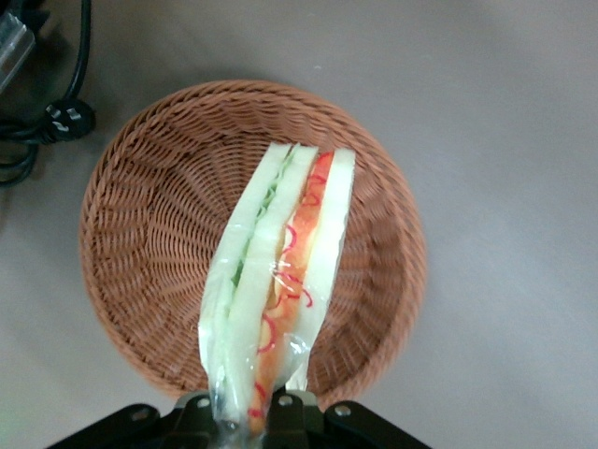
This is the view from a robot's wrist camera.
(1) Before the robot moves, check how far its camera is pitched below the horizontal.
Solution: 77 deg
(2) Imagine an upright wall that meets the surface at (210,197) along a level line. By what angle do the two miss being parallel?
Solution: 88 deg
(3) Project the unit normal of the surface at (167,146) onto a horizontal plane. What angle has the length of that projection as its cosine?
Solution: 28 deg
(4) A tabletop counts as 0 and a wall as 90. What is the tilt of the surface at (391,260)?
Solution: 63 deg
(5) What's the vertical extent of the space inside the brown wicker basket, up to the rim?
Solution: 4.2 cm
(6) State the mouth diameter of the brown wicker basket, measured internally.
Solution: 26.4 cm
